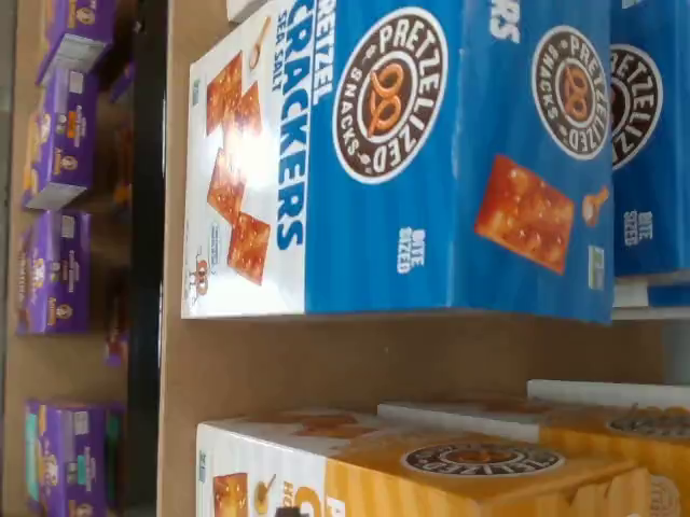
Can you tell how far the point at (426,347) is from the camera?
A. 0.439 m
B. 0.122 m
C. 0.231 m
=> A. 0.439 m
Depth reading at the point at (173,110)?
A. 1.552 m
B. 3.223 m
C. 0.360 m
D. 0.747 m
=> C. 0.360 m
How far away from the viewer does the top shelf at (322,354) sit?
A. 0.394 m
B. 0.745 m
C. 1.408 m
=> A. 0.394 m
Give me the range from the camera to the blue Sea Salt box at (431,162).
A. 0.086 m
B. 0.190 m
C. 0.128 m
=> B. 0.190 m
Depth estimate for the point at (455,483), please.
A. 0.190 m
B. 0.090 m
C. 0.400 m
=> A. 0.190 m
